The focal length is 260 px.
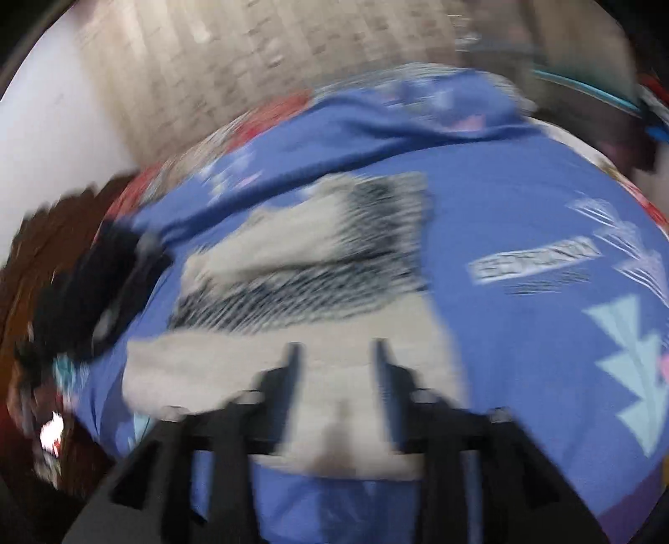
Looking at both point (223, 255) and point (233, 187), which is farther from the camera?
point (233, 187)

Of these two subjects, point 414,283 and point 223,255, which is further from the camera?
point 223,255

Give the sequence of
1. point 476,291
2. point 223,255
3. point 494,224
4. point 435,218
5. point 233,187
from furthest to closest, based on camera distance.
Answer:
point 233,187
point 223,255
point 435,218
point 494,224
point 476,291

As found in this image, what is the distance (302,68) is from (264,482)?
1.473 meters

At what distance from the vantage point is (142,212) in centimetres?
77.7

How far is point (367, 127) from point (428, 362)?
0.535 metres

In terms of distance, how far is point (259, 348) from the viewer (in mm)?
273

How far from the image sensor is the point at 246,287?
1.141 feet

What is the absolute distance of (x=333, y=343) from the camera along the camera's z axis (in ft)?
0.795

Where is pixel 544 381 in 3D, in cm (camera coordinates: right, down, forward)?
(15.7, 7.1, 13.5)

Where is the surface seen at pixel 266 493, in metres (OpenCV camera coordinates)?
(-0.059, 0.175, 0.159)

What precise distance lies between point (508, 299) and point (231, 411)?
0.760 ft

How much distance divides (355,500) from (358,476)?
0.064 feet

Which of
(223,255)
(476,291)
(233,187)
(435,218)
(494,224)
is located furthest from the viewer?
(233,187)

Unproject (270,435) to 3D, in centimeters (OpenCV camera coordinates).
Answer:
(-1.9, 4.4, 6.5)

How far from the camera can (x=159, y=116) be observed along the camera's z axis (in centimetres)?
101.6

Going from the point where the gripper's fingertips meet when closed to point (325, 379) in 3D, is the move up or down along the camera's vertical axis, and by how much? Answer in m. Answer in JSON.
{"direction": "down", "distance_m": 0.046}

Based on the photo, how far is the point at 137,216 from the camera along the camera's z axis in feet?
2.573

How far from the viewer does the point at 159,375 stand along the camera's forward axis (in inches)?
10.95

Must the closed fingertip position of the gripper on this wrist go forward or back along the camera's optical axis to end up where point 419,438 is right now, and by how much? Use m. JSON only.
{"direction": "back", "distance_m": 0.070}

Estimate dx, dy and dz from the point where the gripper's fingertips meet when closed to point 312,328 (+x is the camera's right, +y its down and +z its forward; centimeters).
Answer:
(-2.5, 0.8, 13.4)

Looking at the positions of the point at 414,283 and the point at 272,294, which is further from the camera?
the point at 272,294

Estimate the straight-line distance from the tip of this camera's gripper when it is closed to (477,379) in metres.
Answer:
0.117

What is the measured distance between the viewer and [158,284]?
1.748ft

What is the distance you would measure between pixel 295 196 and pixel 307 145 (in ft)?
0.472

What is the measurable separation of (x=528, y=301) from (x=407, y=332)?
12.0 centimetres

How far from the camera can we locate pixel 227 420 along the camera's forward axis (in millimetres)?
65
